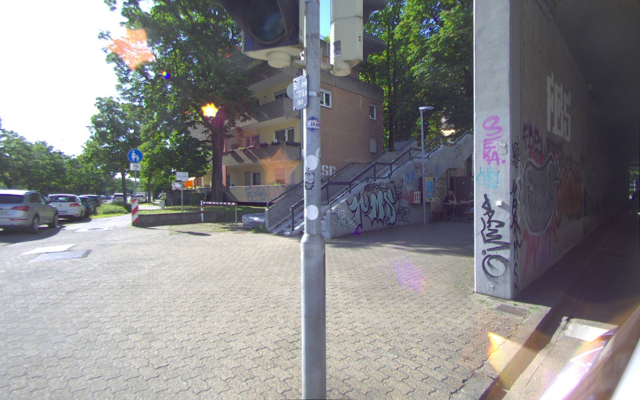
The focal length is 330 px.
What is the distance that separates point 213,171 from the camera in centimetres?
2377

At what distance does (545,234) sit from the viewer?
19.6 feet

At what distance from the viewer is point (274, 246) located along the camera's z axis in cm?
868

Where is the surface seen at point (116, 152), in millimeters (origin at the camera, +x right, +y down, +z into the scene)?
(-17801, -3763, 29555)

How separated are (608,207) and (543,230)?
556 inches

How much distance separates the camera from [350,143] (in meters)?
26.0

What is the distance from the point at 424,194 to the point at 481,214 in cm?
894

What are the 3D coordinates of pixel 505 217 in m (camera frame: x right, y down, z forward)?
(2.67, 0.28, 4.65)

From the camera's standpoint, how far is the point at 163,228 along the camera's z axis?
1313cm

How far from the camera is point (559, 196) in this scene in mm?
6924

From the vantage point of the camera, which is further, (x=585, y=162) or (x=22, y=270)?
(x=585, y=162)

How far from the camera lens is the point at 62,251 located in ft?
27.6

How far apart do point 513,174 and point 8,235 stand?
52.7ft

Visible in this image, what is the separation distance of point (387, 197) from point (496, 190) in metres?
7.27

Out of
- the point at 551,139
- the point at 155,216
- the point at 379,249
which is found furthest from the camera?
the point at 155,216

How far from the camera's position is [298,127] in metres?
22.8

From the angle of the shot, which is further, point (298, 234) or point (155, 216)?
point (155, 216)

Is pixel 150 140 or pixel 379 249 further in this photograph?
pixel 150 140

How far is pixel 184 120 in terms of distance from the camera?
23293mm

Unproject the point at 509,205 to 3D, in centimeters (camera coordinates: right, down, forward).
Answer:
(271, 12, 462)

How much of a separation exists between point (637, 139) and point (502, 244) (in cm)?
2925

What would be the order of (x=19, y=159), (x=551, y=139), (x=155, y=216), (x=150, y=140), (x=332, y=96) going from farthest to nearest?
(x=19, y=159)
(x=150, y=140)
(x=155, y=216)
(x=551, y=139)
(x=332, y=96)

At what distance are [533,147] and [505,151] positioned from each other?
3.79 feet
